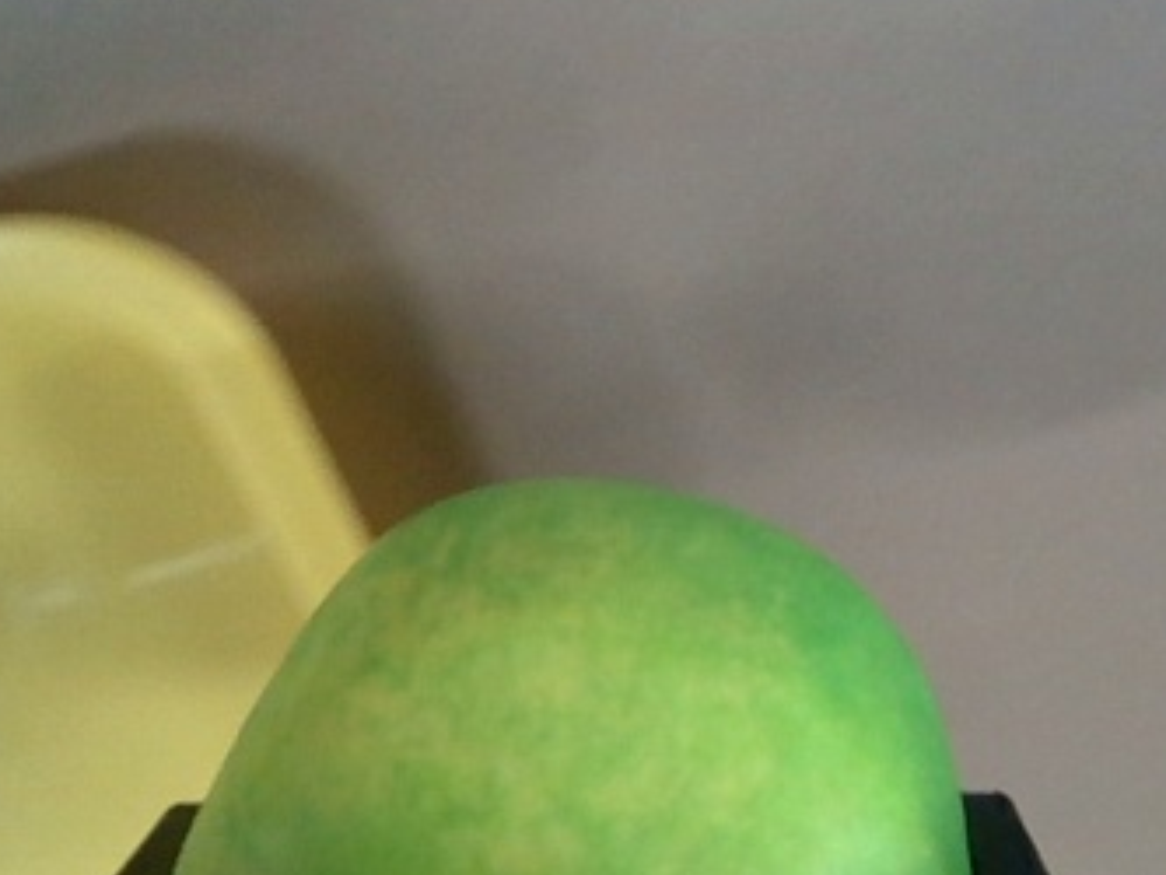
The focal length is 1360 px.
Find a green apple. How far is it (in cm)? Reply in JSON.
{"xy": [575, 866], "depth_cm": 10.2}
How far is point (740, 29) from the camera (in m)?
0.22
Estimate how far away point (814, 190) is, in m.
0.24
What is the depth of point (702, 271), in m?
0.24
